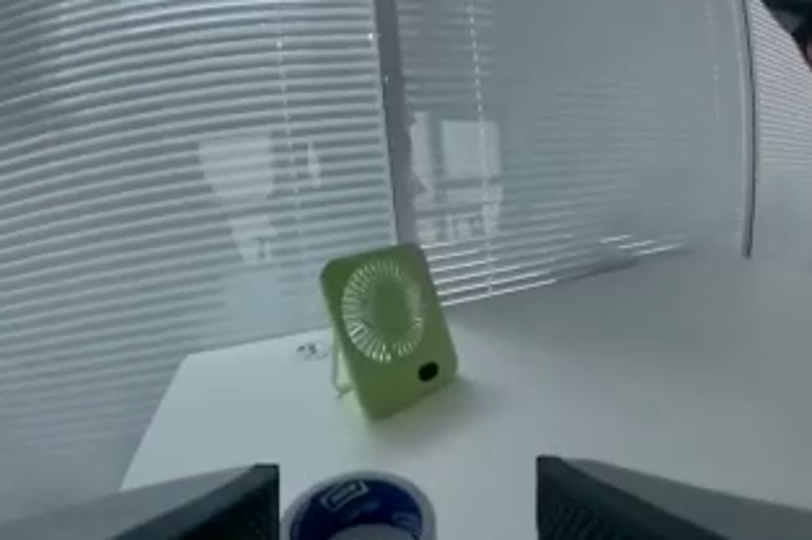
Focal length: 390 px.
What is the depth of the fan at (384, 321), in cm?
38.5
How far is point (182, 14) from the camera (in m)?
0.377
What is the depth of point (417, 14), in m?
0.483
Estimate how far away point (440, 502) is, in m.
0.258
